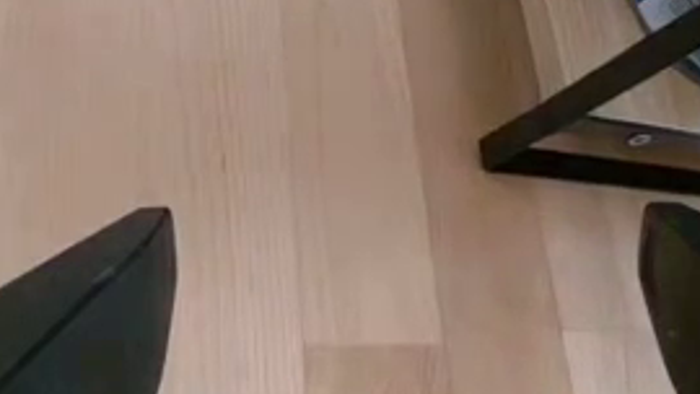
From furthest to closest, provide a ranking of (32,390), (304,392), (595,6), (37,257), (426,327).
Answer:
(595,6)
(426,327)
(304,392)
(37,257)
(32,390)

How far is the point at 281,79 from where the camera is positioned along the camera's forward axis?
0.868 feet

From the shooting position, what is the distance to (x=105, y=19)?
0.242 metres

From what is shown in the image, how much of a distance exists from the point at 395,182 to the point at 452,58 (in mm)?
60

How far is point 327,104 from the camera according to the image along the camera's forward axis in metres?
0.270

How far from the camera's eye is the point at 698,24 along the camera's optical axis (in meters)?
0.213

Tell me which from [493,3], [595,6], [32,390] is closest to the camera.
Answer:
[32,390]

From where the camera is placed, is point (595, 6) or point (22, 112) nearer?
point (22, 112)

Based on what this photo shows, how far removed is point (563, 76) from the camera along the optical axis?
10.31 inches

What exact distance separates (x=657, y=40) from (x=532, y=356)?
0.350ft

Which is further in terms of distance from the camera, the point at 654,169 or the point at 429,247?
the point at 654,169

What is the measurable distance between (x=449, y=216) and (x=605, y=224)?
0.068m

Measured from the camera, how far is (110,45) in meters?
0.240

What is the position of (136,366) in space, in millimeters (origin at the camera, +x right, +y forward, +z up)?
(-23, 94, -18)

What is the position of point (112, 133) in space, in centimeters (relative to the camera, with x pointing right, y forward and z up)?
(-6.6, 23.2, 1.8)

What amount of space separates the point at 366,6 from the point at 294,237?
93 millimetres

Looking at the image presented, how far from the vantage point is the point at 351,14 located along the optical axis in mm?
288

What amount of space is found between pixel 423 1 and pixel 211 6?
0.085 metres

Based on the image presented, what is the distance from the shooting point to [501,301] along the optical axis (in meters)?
0.276

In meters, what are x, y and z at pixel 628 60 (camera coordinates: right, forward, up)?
(0.077, 0.234, 0.038)

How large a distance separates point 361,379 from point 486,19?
0.487 feet

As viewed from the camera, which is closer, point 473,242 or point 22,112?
point 22,112

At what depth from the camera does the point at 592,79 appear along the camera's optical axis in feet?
0.807
